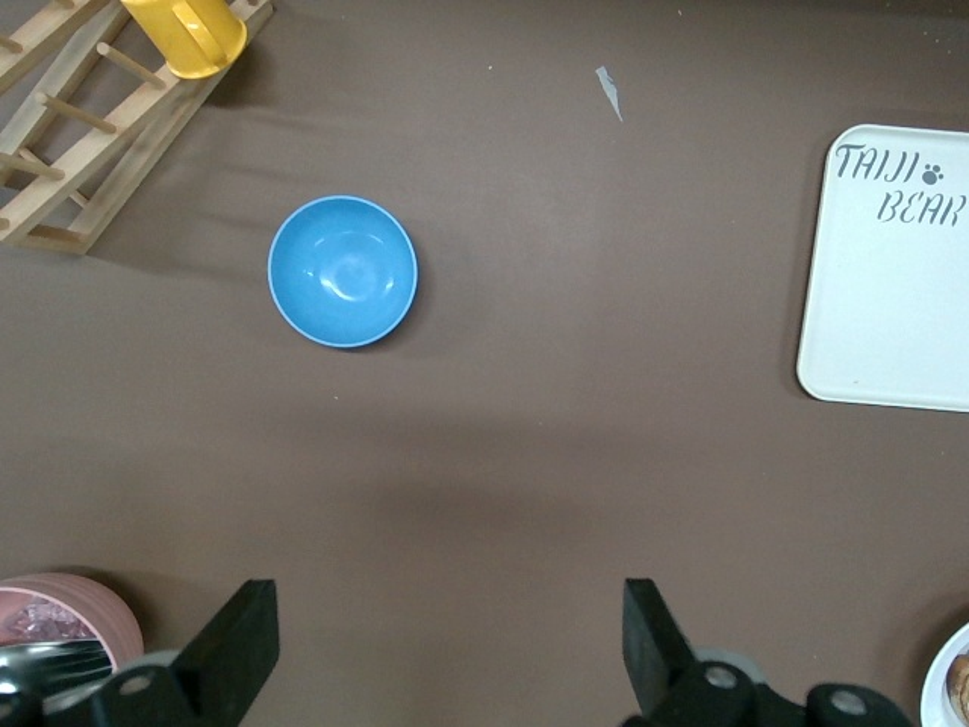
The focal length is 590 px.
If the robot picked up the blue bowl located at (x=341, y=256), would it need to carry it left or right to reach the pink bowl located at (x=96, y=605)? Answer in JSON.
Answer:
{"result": "left"}
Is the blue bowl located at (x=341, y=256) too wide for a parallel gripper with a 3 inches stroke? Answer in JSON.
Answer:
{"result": true}
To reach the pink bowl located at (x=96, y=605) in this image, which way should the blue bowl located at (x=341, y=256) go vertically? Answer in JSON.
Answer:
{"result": "down"}
